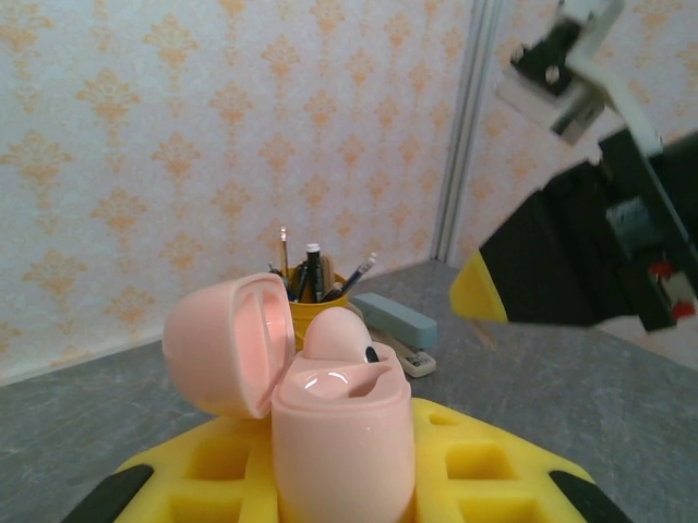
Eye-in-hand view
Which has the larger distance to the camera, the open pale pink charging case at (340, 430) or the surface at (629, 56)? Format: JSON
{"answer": "surface at (629, 56)"}
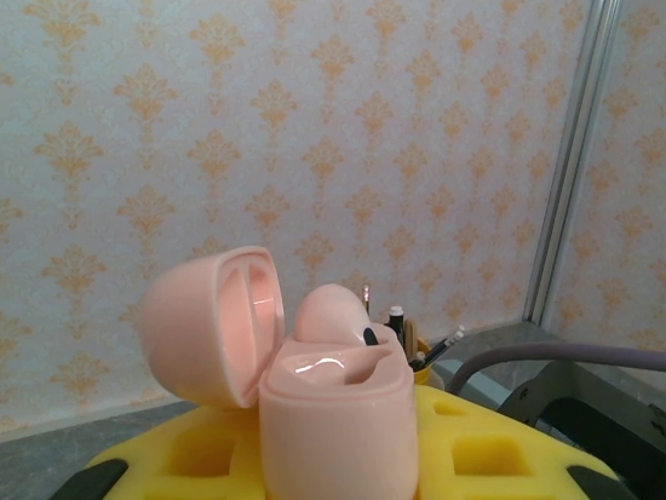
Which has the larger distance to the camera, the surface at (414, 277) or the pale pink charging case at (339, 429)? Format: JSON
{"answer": "surface at (414, 277)"}
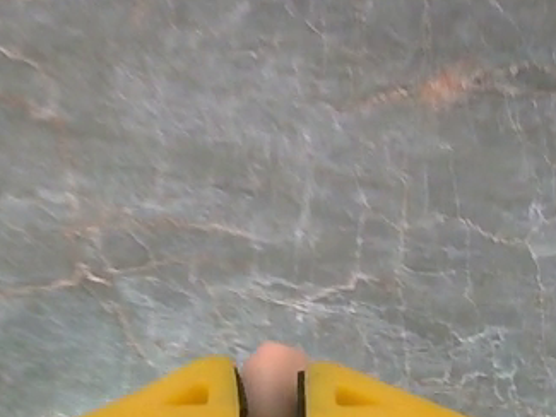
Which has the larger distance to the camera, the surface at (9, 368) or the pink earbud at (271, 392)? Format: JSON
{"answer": "surface at (9, 368)"}
